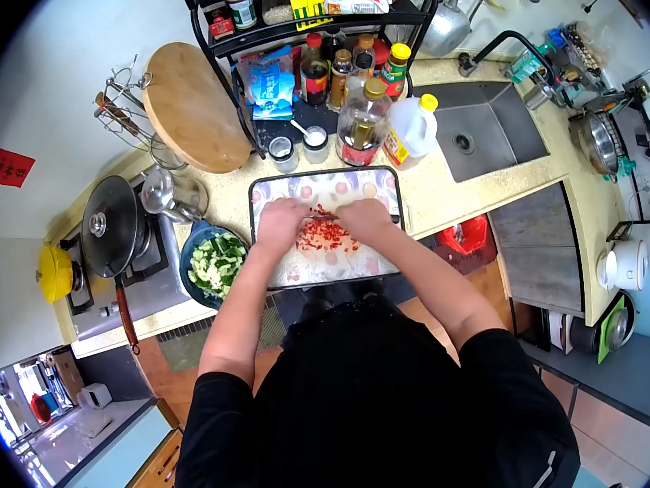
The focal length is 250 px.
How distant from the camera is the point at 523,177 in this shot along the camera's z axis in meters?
0.653

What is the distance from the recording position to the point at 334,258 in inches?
24.64

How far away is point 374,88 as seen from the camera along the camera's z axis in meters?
0.353

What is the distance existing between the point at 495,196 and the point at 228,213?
2.656ft

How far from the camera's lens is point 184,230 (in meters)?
0.652

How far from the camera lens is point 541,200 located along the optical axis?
0.951 meters

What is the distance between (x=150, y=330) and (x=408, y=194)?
2.956 ft

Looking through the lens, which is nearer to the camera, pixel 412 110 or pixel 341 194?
pixel 412 110

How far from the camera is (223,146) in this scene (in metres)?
0.447

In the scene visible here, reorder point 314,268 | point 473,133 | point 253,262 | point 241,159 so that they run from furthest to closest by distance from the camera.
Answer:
point 473,133 → point 314,268 → point 241,159 → point 253,262

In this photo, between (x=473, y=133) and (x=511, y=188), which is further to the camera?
(x=473, y=133)

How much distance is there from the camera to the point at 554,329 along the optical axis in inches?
40.21

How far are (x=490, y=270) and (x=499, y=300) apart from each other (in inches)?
11.53

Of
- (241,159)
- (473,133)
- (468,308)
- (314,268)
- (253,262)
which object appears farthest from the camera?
(473,133)

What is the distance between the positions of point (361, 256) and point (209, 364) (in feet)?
1.424

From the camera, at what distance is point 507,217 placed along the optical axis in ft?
4.285

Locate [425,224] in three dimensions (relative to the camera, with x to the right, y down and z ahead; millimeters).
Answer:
(273, -55, 641)

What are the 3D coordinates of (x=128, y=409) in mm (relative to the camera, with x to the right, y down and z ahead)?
(-1617, 1294, 1186)

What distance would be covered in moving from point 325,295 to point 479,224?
38.97 inches

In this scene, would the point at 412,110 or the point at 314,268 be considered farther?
the point at 314,268

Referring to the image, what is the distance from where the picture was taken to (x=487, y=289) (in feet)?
5.093

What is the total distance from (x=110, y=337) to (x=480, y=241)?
183.0 centimetres

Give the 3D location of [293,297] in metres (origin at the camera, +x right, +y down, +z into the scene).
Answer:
(-0.190, 0.319, 1.465)
